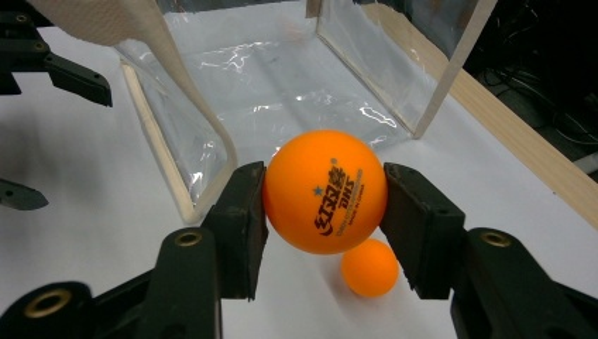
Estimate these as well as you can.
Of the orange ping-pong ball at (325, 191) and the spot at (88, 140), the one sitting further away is the spot at (88, 140).
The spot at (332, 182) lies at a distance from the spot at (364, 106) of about 29.3 centimetres.
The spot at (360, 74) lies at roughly 37.0 centimetres from the camera.
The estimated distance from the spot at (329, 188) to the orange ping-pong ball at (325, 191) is 0.1 centimetres.
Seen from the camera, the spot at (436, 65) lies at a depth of 26.1 centimetres.
